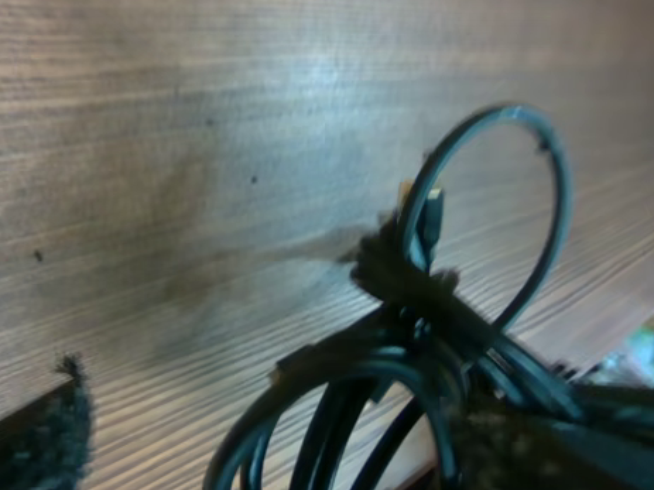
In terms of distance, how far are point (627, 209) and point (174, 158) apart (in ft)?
1.89

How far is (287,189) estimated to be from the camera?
0.24 meters

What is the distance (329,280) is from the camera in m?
0.28

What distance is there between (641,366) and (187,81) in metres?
2.67

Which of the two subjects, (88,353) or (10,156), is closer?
(10,156)

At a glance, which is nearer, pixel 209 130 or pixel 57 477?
pixel 57 477

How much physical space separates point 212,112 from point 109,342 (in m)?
0.11

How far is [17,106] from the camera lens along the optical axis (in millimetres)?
149

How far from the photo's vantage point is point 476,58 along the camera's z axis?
31.1cm

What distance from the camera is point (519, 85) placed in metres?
0.35

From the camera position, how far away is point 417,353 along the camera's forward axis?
12.4 centimetres

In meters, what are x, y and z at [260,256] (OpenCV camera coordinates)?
(-0.035, 0.006, 0.238)

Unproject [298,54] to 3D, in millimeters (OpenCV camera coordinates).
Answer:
(-14, -92, 220)

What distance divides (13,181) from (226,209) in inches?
3.56

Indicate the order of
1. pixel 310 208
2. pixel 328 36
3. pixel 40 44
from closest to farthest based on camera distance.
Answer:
1. pixel 40 44
2. pixel 328 36
3. pixel 310 208

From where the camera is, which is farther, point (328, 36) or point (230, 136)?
point (328, 36)

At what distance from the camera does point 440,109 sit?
30.1cm

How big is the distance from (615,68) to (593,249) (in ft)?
0.65

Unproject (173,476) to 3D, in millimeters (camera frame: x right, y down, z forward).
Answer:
(-83, 125, 239)

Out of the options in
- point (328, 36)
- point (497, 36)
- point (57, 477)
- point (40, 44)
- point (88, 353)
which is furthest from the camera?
point (497, 36)

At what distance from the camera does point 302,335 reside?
275mm

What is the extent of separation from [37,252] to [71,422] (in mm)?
109

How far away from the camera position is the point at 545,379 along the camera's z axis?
0.423ft
